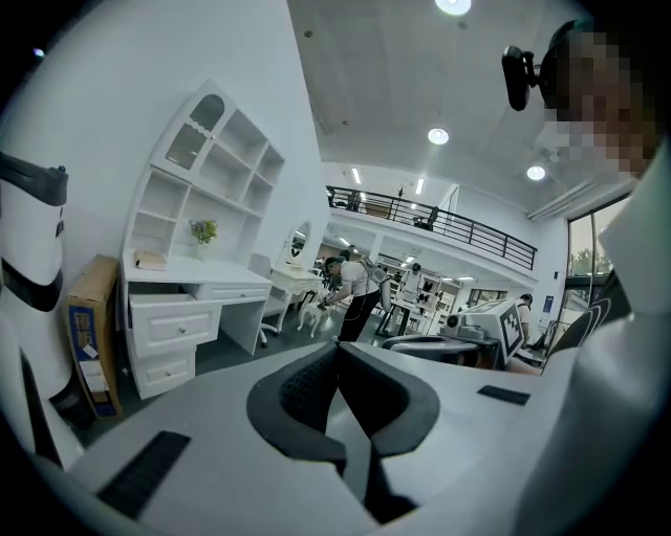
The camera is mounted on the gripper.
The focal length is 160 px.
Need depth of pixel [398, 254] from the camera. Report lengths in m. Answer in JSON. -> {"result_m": 6.04}
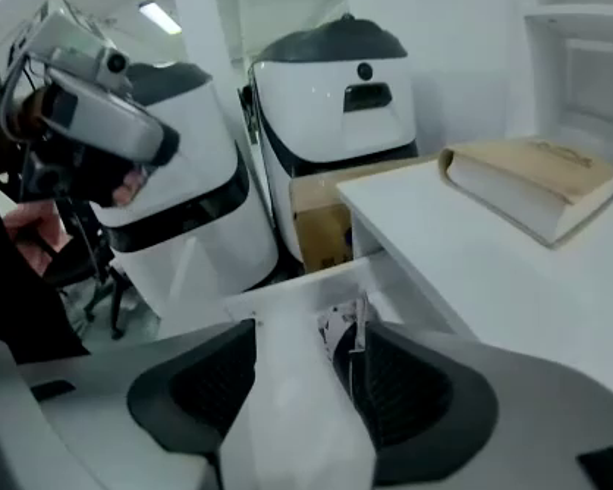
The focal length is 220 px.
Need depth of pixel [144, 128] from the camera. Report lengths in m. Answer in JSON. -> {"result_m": 0.08}
